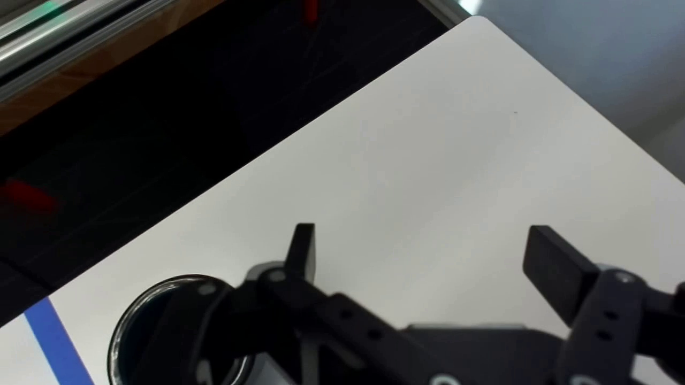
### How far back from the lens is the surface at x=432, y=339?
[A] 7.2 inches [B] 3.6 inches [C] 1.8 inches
[B]

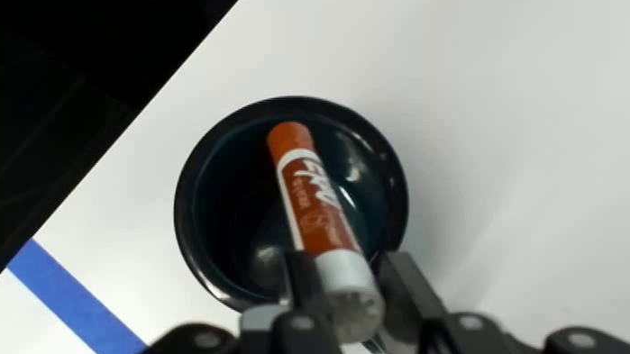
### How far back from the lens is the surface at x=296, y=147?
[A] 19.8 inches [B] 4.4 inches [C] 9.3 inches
[C]

